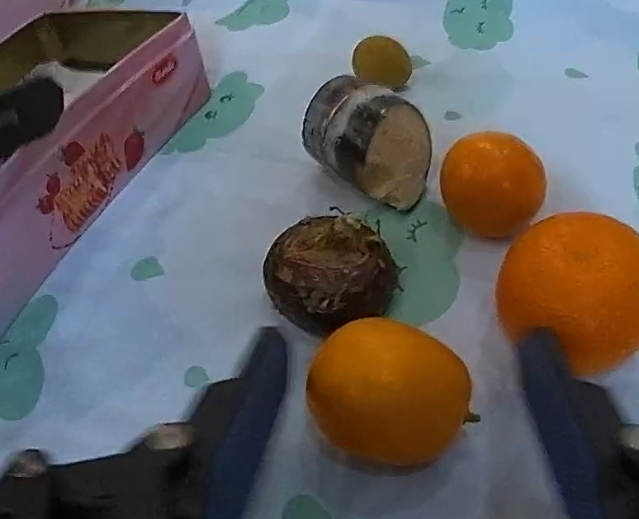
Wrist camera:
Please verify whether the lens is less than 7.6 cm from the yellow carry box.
This image doesn't seem to have a yellow carry box in it.
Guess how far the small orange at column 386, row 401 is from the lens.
10.2 cm.
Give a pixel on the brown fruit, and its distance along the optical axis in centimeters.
column 328, row 274, 14.3 cm
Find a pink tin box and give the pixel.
column 64, row 182
